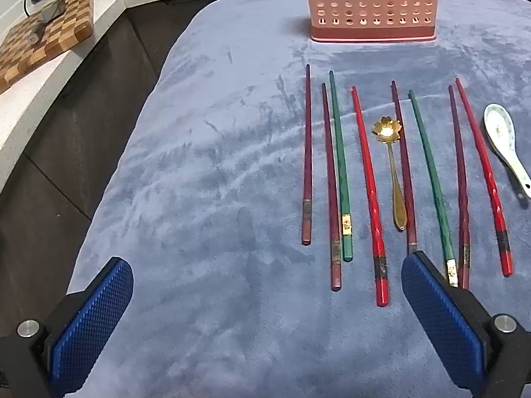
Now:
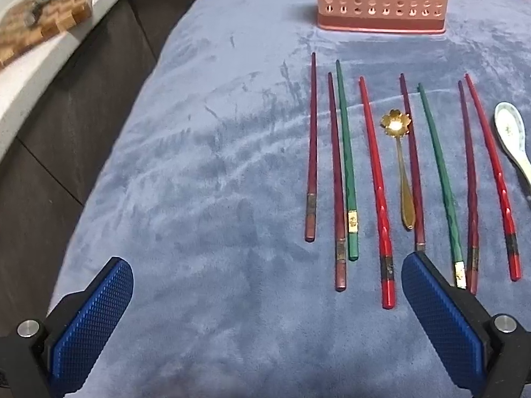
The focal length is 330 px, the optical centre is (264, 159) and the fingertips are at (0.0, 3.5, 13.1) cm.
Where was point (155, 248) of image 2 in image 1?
[160, 255]
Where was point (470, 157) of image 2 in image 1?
[460, 159]
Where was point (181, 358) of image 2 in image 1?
[187, 358]
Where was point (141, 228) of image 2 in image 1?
[146, 237]
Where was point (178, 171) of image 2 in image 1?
[181, 183]
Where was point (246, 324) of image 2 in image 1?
[247, 324]
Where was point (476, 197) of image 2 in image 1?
[466, 197]
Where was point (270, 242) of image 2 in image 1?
[268, 246]
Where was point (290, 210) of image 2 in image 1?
[287, 216]
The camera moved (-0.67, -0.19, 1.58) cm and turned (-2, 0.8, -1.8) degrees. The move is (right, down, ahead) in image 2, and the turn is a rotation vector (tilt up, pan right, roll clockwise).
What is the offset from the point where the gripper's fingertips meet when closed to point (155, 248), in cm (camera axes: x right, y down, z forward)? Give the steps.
Match in image 1: (160, 255)
Lens distortion: small
Without the rotation = (160, 255) rotated by (2, -0.8, 1.8) degrees = (153, 240)
Disparity in y = 240 - 248 = -8 px, too small to triangulate
Depth: about 25.5 cm
Right of the camera: about -8.9 cm
Down from the camera: about 7.3 cm
From the fingertips = (right, down, depth) - fingertips = (-8.9, 7.3, 25.5) - (0.0, 3.5, 13.1) = (-8.9, 3.8, 12.4) cm
Is that point where the fingertips would close? no
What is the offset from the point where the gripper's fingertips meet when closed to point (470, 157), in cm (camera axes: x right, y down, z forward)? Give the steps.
Match in image 1: (460, 159)
Lens distortion: too large to triangulate
Depth: about 26.1 cm
Right of the camera: about 19.0 cm
Down from the camera: about -0.2 cm
From the fingertips = (right, down, depth) - fingertips = (19.0, -0.2, 26.1) - (0.0, 3.5, 13.1) = (19.0, -3.7, 13.0) cm
Is that point where the fingertips would close? no
